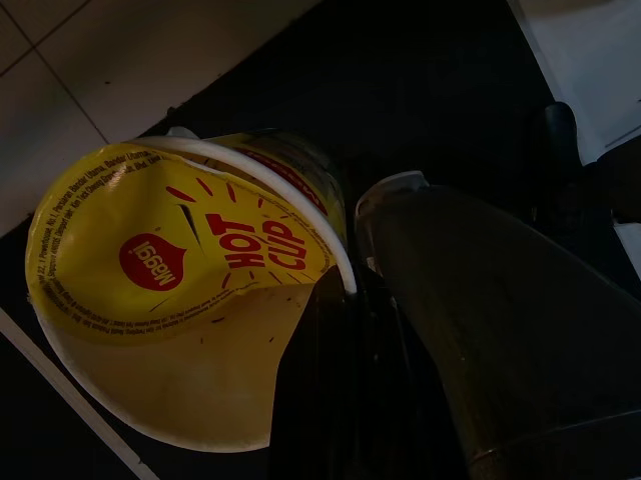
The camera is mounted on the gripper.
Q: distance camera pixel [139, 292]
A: I'd estimate 0.139m.
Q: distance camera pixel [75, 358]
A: I'd estimate 0.112m.
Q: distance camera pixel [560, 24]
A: I'd estimate 0.560m.
